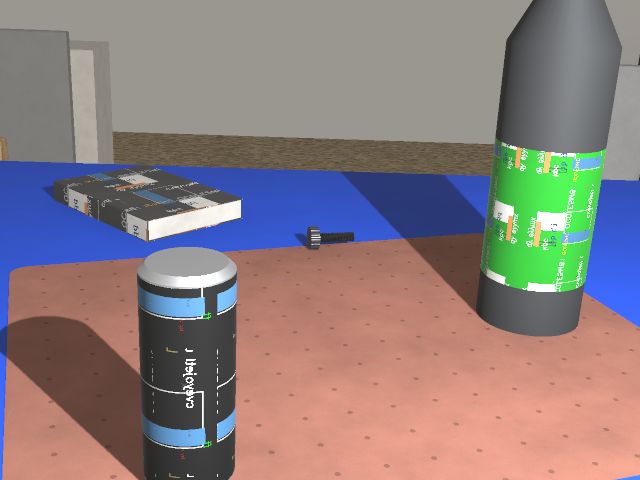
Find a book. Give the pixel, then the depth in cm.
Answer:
(148, 202), 91.5 cm

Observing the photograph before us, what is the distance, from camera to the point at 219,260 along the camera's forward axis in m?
0.45

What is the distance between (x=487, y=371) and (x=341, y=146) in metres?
4.51

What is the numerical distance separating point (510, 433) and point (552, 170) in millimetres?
211

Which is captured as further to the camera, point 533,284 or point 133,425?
point 533,284

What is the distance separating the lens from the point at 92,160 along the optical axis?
3.75 m

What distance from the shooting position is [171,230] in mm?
885

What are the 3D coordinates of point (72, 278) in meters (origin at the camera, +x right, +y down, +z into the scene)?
(-0.227, 0.035, 0.763)

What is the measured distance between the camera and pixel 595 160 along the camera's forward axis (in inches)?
25.52

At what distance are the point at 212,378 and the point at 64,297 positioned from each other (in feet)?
1.06

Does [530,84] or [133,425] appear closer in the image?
[133,425]

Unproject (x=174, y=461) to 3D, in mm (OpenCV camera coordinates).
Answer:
(-80, 122, 457)

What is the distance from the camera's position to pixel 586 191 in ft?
2.14

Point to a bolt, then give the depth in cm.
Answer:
(319,238), 85.0 cm

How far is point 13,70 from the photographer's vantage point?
290.0cm

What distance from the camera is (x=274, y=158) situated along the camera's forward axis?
473.2cm

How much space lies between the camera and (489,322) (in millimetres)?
706

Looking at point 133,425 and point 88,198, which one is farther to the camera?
point 88,198

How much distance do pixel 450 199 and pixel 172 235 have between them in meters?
0.37
